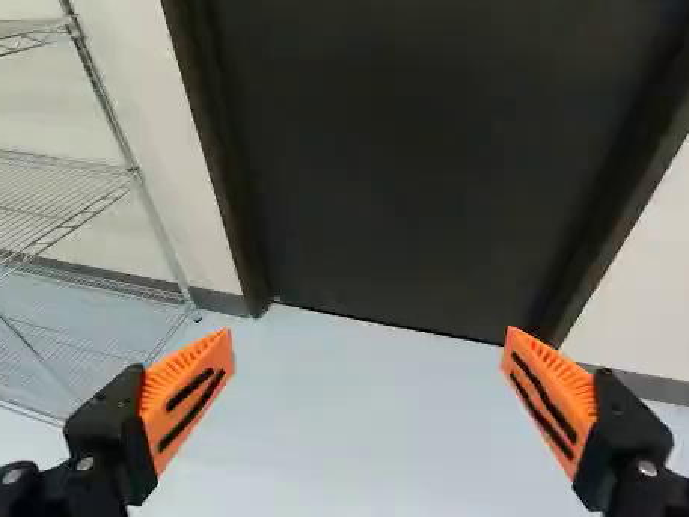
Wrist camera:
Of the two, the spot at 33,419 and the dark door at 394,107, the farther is the spot at 33,419.
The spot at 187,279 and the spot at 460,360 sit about 0.976 meters from each other.
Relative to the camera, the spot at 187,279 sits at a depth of 1.310 meters.
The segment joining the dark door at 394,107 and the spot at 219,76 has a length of 0.420 meters.
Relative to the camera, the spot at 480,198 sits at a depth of 0.887 meters.
